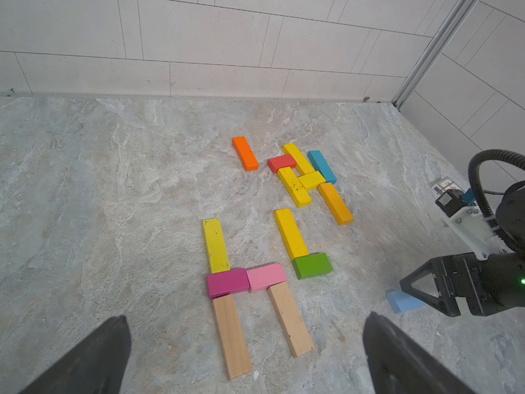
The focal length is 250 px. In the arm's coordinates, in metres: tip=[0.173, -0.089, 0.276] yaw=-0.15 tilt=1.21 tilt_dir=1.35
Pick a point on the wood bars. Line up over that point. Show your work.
Wood bars: pixel (231, 336)
Spot straight below the gripper: (200, 391)
Error right in the picture ≈ 0.032 m
Error up in the picture ≈ 0.053 m
Picture right, in the arm's axes = (cos(yaw), sin(yaw)) = (cos(-0.15), sin(-0.15)) = (0.989, -0.149)
Picture up, in the arm's axes = (-sin(yaw), cos(yaw)) = (0.149, 0.989)
Move = error right × picture right + error up × picture up = 0.032 × (0.989, -0.149) + 0.053 × (0.149, 0.989) = (0.040, 0.048) m
Target = tip + move = (0.173, -0.089) + (0.040, 0.048) = (0.213, -0.041) m
Distance to move = √(0.040² + 0.048²) = 0.062 m
Lined up already (within 0.02 m)? 0.062 ≥ 0.02, so no
